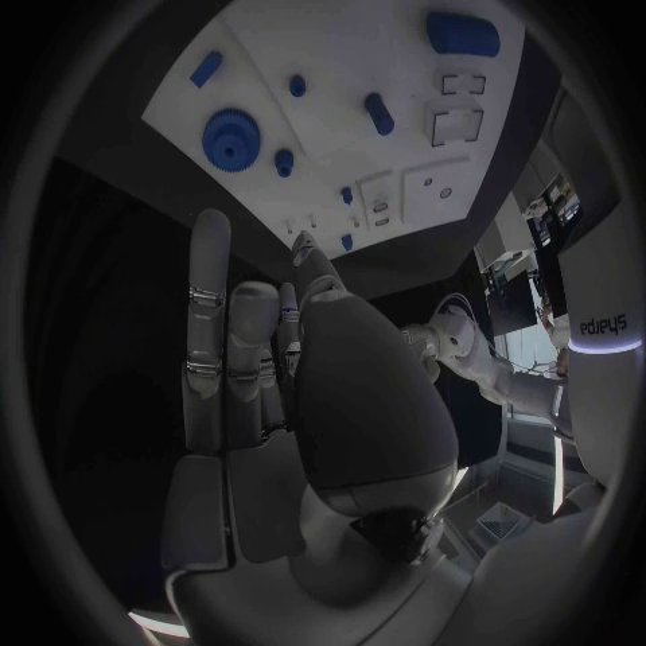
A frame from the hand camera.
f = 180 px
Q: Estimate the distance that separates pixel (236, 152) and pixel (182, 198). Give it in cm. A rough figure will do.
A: Around 12cm.
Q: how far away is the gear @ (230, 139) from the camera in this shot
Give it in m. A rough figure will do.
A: Estimated at 0.12m.
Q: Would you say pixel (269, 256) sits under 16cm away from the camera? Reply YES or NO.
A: NO
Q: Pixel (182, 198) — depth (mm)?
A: Close to 185mm.
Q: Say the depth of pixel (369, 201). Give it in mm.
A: Around 250mm.
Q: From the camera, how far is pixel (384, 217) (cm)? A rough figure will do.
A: 28cm from the camera.
